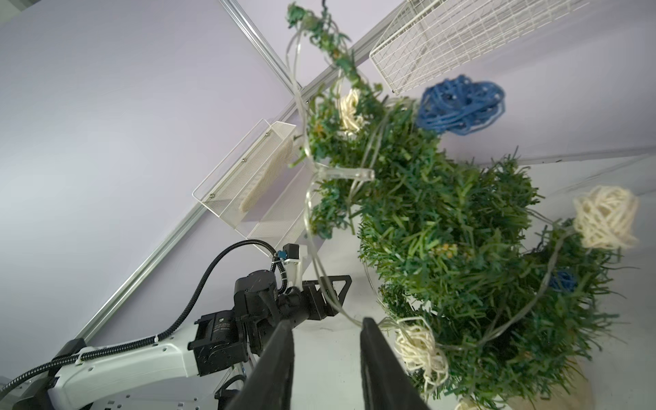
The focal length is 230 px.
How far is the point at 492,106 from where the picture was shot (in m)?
0.092

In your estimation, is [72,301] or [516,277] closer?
[516,277]

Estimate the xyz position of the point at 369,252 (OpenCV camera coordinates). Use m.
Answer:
(0.036, 0.038, 0.182)

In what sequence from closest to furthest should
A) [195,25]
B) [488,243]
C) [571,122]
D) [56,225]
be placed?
[488,243], [571,122], [56,225], [195,25]

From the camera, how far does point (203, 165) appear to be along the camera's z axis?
27.38 inches

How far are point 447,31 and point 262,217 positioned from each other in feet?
2.135

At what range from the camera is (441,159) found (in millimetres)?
124

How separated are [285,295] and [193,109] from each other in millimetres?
570

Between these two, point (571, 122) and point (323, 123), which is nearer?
point (323, 123)

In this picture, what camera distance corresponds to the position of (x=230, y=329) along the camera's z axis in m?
0.378

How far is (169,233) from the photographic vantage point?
2.117 feet

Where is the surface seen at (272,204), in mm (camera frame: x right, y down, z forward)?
(-174, 13, 781)

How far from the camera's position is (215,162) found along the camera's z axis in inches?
27.96

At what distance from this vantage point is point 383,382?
6.3 centimetres

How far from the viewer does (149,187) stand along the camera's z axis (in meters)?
0.629

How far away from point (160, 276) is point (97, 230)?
18.3 centimetres

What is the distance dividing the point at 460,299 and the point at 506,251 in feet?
0.132

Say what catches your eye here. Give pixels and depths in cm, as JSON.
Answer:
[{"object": "blue ball", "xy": [462, 106], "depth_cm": 9.3}, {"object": "cream ball", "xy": [418, 348], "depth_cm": 16.5}]
